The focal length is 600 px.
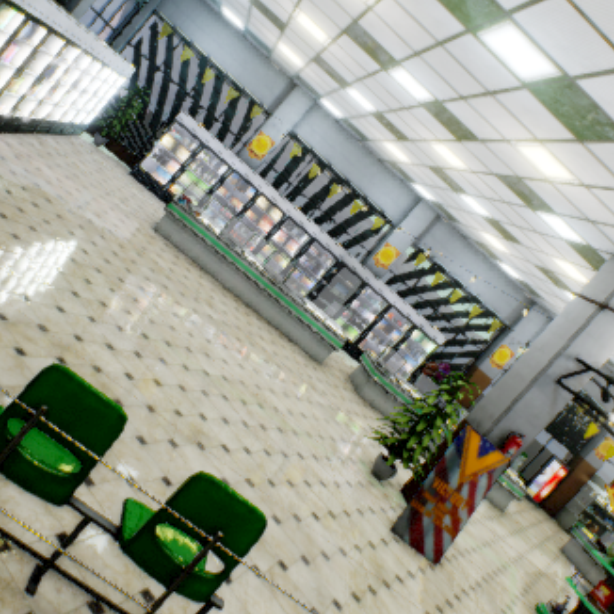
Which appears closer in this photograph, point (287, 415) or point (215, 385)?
point (215, 385)

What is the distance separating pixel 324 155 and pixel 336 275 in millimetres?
3643

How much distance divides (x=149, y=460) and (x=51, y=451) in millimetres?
1847

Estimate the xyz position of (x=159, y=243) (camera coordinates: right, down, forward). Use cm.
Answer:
(-296, -129, 1182)

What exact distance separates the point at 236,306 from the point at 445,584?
637cm

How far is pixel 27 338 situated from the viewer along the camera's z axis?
5.17 metres

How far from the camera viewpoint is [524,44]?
5673mm

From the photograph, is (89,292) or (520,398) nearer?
(89,292)

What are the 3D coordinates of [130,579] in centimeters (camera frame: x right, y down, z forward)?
(-108, 163, 387)

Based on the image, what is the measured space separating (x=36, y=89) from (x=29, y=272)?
554 cm

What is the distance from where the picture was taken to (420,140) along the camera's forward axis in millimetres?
11986

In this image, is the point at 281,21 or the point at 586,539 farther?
the point at 586,539

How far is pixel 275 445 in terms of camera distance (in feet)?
24.9

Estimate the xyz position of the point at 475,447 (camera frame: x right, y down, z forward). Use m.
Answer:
(2.21, 1.80, 8.37)

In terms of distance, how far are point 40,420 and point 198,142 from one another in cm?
1489

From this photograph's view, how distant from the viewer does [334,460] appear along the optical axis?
29.1 feet

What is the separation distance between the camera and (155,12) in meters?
15.9

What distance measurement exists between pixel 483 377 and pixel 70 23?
16.1 metres

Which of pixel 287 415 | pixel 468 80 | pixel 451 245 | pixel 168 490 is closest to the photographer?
pixel 168 490

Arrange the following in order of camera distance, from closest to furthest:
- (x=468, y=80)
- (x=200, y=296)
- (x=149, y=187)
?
(x=468, y=80)
(x=200, y=296)
(x=149, y=187)

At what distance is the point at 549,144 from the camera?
24.4 feet

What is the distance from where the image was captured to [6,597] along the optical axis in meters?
3.10

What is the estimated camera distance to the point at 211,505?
3037 mm
